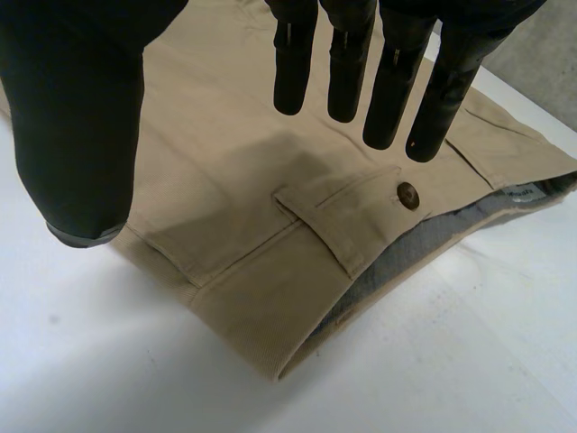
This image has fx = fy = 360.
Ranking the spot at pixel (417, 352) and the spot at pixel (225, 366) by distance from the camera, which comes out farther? The spot at pixel (417, 352).
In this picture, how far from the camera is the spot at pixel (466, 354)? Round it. Around 17 cm.
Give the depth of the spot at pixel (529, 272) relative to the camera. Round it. Around 24 cm.
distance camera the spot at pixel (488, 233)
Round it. Around 25 cm.
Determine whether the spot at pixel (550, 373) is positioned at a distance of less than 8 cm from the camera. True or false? False.
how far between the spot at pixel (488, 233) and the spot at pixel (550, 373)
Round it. Around 10 cm.
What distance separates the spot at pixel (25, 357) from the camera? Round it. Around 11 cm.
